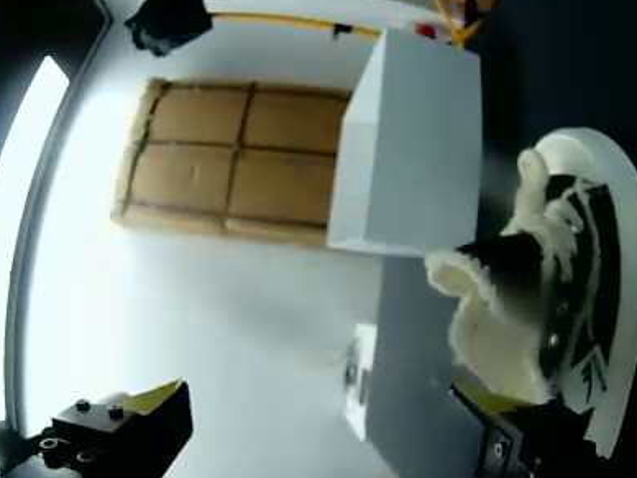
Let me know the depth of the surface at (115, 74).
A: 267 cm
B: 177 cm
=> B
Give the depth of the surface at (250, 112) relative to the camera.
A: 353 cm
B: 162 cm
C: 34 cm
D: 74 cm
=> B
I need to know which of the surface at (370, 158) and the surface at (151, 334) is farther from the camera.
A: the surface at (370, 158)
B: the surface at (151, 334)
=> B
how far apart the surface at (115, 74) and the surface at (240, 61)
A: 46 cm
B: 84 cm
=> B
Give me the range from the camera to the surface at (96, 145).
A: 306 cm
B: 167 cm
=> B
